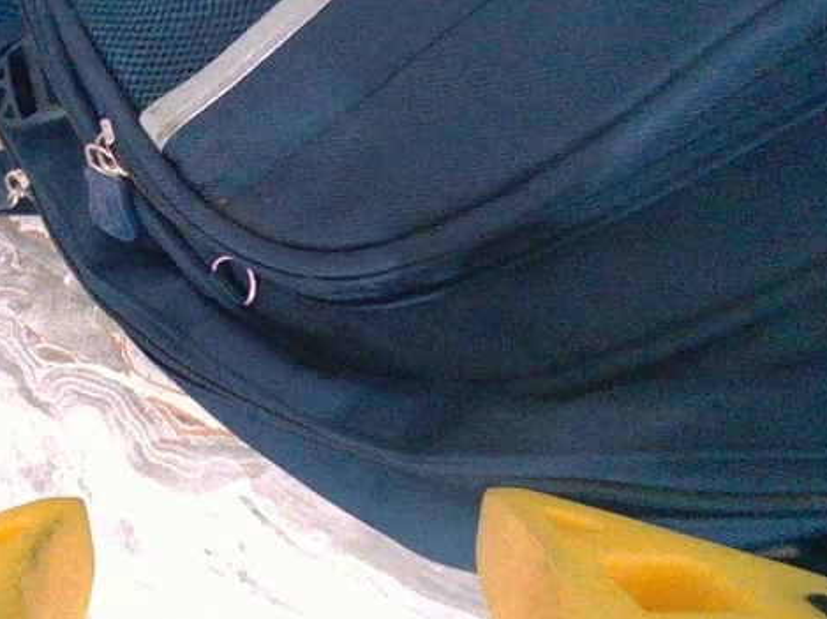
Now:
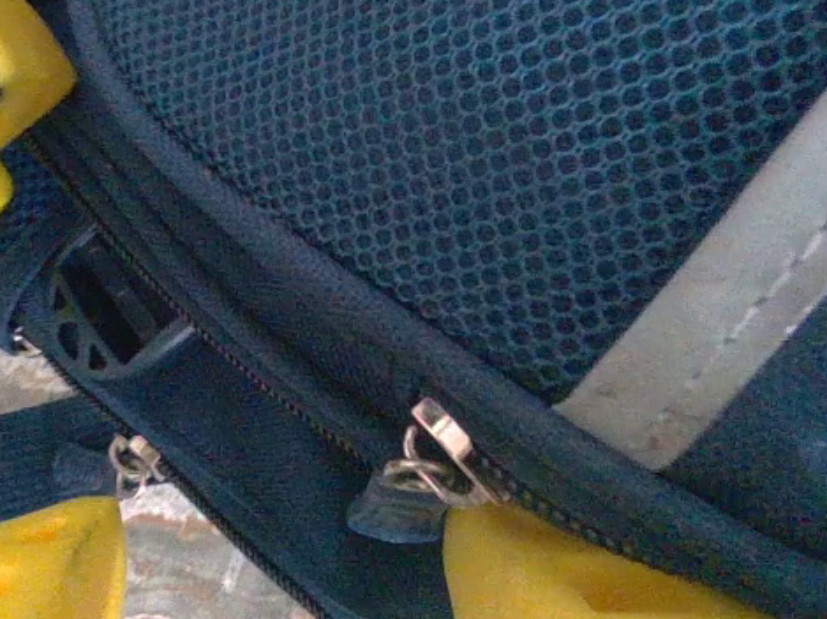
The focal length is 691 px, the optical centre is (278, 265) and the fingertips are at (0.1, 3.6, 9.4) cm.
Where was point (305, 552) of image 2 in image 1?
[81, 245]
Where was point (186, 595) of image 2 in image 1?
[41, 281]
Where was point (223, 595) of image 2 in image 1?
[62, 285]
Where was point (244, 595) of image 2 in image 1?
[72, 288]
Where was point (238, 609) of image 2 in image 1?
[67, 295]
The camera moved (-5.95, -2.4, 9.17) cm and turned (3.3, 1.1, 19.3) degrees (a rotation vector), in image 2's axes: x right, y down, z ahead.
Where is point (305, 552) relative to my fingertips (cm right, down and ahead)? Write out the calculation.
In image 1: (81, 245)
Lens distortion: small
Without the rotation = (81, 245) rotated by (-3.3, -1.1, -19.3) degrees = (77, 353)
Shift in x = 77 - 305 = -228 px
Pixels from centre = 77 - 278 = -201 px
Depth = (focal length * move right - pixels from centre * move ahead) / shift = (691 * (-5.95) - (-201) * 9.17) / (-228) = (-4111.45 - (-1843.17)) / (-228) = -2268.28 / (-228) = 9.9 cm
Right of the camera = (x - centre x) * depth / focal length = (305 - 278) * 9.9 / 691 = 0.4 cm
Down from the camera = (y - centre y) * depth / focal length = (552 - 265) * 9.9 / 691 = 4.1 cm
Offset = (right, down, depth) - fingertips = (0.4, 4.1, 9.9) - (0.1, 3.6, 9.4) = (0.3, 0.5, 0.5) cm
Is that point where the fingertips would close? yes
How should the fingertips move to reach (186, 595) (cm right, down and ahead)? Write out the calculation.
In image 1: (41, 281)
Lens distortion: small
Without the rotation = (41, 281) rotated by (-3.3, -1.1, -19.3) degrees = (50, 401)
Shift in y = 401 - 595 = -194 px
Pixels from centre = 401 - 265 = 136 px
Depth = (focal length * move down - pixels from centre * move ahead) / shift = (691 * (-2.4) - 136 * 9.17) / (-194) = (-1658.4 - 1247.12) / (-194) = -2905.52 / (-194) = 15.0 cm
Right of the camera = (x - centre x) * depth / focal length = (186 - 278) * 15.0 / 691 = -2.0 cm
Down from the camera = (y - centre y) * depth / focal length = (595 - 265) * 15.0 / 691 = 7.2 cm
Offset = (right, down, depth) - fingertips = (-2.0, 7.2, 15.0) - (0.1, 3.6, 9.4) = (-2.1, 3.6, 5.6) cm
Is that point where the fingertips would close? no
